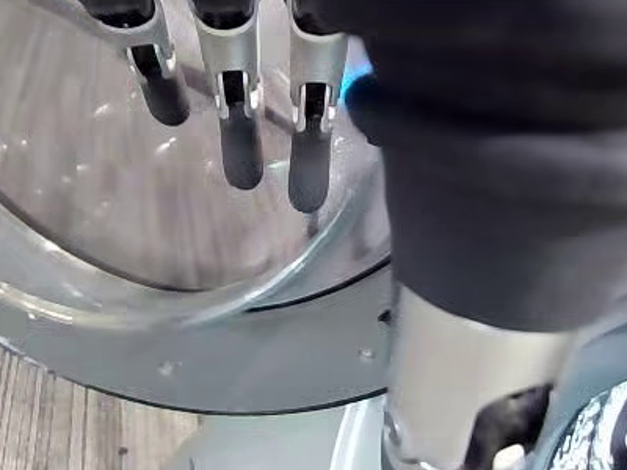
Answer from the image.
Question: Is the gap between the camera and the surface at <163, 110> smaller than 80 mm? Write 1 for yes and 0 for no.
Answer: 0

Question: Range to the surface at <557, 365>?
Answer: Relative to the camera, the surface at <557, 365> sits at a depth of 79 mm.

Question: Which is farther out, the surface at <33, 96> or the surface at <550, 144>?
Answer: Ranking the surface at <33, 96> and the surface at <550, 144> by depth, the farther comes out as the surface at <33, 96>.

Question: Would you say the surface at <353, 434> sits under 800 mm away from the camera? Write 1 for yes and 0 for no.
Answer: 1

Question: Guess how far the surface at <290, 336> is from the lens.
Answer: The scene depth at the surface at <290, 336> is 240 mm.

Question: dist the surface at <163, 110> to the surface at <557, 365>?
Answer: The real-world distance between the surface at <163, 110> and the surface at <557, 365> is approximately 122 mm.

